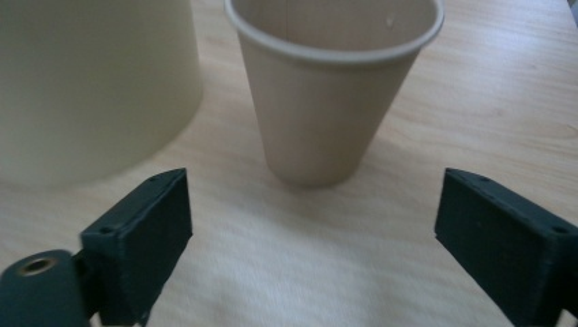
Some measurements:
The range from the camera to the surface at (x=340, y=60) is 86 mm.
From where the picture was taken, the small brown paper cup near (x=334, y=87) is about 95 mm away.
The surface at (x=451, y=210) has a depth from the camera of 86 mm.
Seen from the camera, the surface at (x=356, y=240) lies at a depth of 136 mm.
From where the picture was taken, the surface at (x=319, y=194) is about 150 mm away.
The picture puts the surface at (x=211, y=213) at a depth of 143 mm.
From the viewpoint of this photo, the surface at (x=293, y=139) is 123 mm away.
